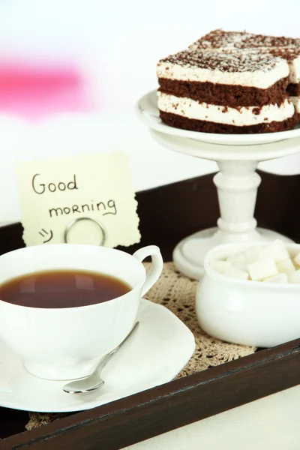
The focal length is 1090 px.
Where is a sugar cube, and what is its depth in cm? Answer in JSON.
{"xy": [262, 269], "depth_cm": 65.7}
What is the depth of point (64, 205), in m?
0.74
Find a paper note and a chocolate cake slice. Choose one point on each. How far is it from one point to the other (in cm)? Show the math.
Paper note: at (78, 201), depth: about 74.6 cm
Chocolate cake slice: at (224, 92), depth: about 73.9 cm
Offset across the image: about 12.4 cm
Depth offset = 74.6 - 73.9 = 0.7 cm
Straight-line distance = sqrt(offset across the image^2 + depth offset^2) = sqrt(12.4^2 + 0.7^2) = 12.4 cm
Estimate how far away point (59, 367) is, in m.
0.62
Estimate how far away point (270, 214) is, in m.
0.88
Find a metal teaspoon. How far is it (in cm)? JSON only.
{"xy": [97, 373], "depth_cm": 61.7}
